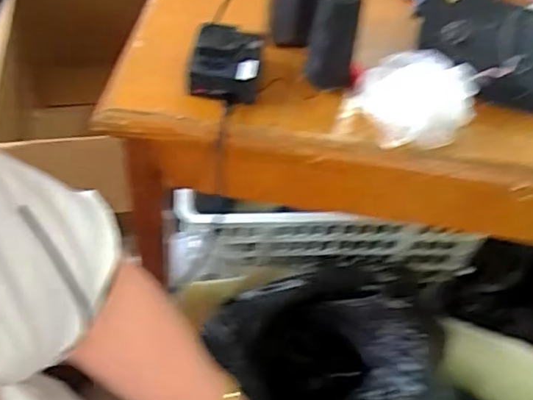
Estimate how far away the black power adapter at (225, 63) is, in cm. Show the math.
Edge pixels: (230, 25), (215, 99)
Actual span ≈ 7.5 cm
Span in the image = √((230 − 215)² + (99 − 25)²) = 76 px
Focal length ≈ 580 px
Distance = focal length × actual span ÷ span in the image = 580 × 7.5 ÷ 76 = 57.2 cm
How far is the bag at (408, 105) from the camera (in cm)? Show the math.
Edge pixels: (342, 102), (474, 102)
Actual span ≈ 12.2 cm
Span in the image = 474 − 342 = 132 px
Distance = focal length × actual span ÷ span in the image = 580 × 12.2 ÷ 132 = 53.6 cm
